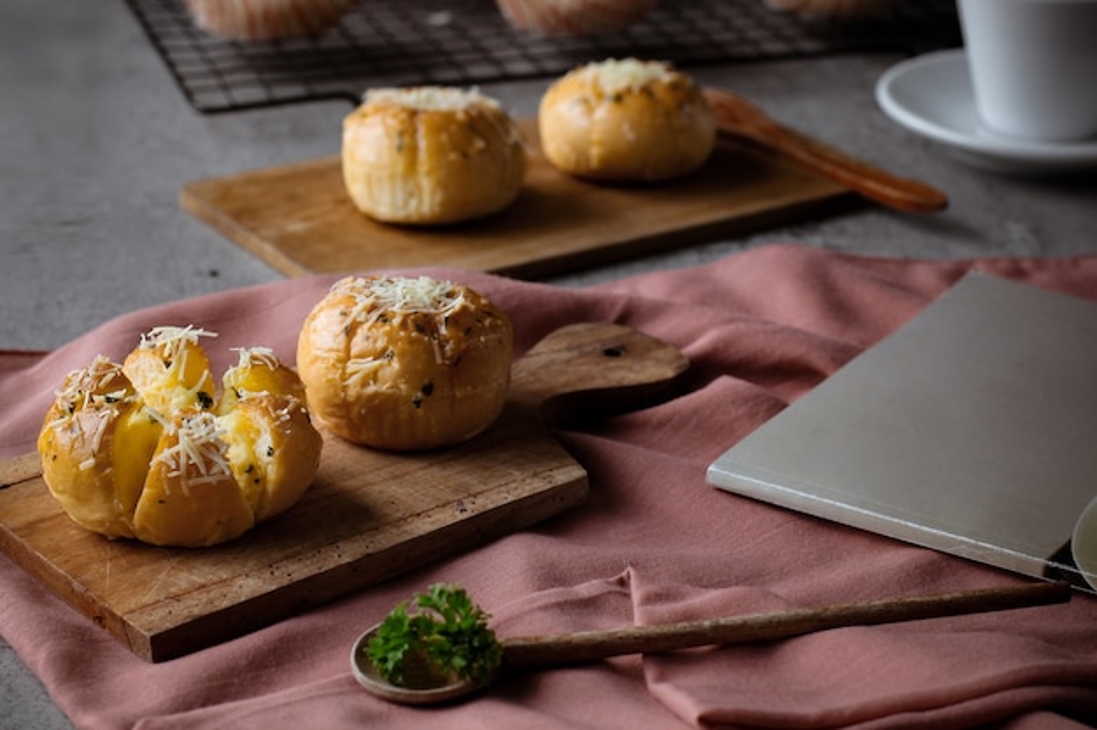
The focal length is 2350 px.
Q1. Now determine: the wooden cutting board at <517, 235> or the wooden spoon at <708, 636>, which is farther from the camera?
A1. wooden cutting board

Q2. How long is the wooden spoon at <708, 636> physically in meters? Leave out the unit.
A2. 0.246

Q3. Can I get the width of the chopped parsley garnish in meters? Leave out the unit.
A3. 0.042

